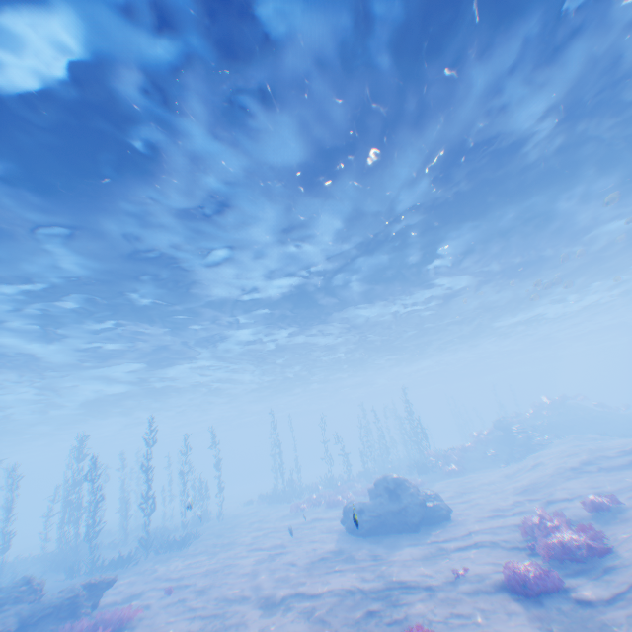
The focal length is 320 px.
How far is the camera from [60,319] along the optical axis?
16.7 metres

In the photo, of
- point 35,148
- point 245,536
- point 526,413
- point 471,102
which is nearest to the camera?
point 35,148

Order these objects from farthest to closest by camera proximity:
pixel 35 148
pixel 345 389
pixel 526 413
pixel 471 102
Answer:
pixel 345 389
pixel 526 413
pixel 471 102
pixel 35 148

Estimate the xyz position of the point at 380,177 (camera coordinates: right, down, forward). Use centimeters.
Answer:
(239, -512, 1166)

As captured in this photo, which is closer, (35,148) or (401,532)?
(35,148)

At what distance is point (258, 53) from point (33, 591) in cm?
1846

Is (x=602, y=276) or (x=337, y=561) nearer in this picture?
(x=337, y=561)

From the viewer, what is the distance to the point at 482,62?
8.53 meters

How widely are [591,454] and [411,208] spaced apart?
1584 centimetres

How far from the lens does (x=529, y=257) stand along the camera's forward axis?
2034cm

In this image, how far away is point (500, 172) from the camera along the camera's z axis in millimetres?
12594

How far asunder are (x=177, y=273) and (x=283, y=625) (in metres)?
13.3

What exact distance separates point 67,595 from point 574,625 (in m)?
15.0

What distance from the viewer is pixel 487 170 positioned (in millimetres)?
12352

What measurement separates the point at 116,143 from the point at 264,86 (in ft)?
14.4

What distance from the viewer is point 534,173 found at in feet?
42.7

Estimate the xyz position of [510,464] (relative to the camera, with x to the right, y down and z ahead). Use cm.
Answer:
(1428, 1093, 2325)

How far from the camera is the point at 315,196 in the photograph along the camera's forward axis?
11922 millimetres

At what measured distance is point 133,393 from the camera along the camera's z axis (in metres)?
33.1

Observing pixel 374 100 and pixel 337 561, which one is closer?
pixel 374 100

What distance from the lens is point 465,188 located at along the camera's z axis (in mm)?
13078

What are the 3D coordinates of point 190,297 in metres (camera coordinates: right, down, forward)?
(-6.82, -0.99, 17.12)

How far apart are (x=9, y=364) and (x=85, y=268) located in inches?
548
